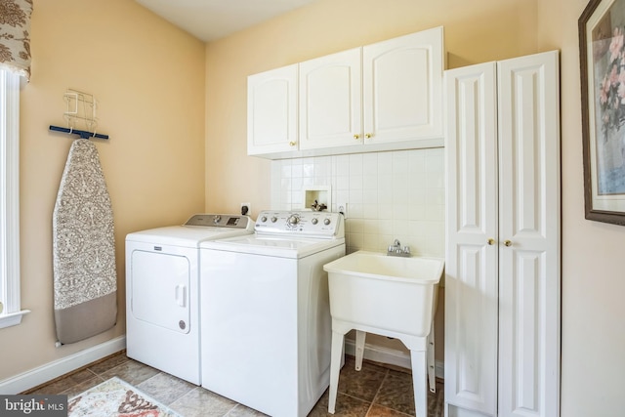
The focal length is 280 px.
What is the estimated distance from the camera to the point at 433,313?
1437 millimetres

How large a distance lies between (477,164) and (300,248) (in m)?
0.98

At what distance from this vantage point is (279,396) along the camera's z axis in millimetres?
1466

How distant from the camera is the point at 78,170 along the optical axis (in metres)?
1.85

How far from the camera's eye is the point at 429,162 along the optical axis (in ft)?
6.16

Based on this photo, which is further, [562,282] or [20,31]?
[20,31]

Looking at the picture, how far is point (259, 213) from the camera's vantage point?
2.47 metres

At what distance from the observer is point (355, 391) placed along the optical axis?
1.75 meters

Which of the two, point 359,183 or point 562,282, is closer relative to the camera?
point 562,282

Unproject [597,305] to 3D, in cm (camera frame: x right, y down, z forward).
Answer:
(93, 32, 92)

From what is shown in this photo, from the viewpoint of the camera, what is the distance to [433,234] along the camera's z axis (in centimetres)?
187

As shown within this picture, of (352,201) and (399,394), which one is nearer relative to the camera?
(399,394)

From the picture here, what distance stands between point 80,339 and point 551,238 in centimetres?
280

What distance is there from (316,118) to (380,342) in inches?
65.6

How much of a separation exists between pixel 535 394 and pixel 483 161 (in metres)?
1.11

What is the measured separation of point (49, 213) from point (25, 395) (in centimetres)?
107

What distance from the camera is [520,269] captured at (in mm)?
1314

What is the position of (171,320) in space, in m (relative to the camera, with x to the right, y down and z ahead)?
(-0.92, 0.74, 1.83)

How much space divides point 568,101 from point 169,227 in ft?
8.92

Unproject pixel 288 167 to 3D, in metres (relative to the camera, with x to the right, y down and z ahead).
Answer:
(-0.21, -0.35, 2.40)

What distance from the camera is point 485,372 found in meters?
1.38
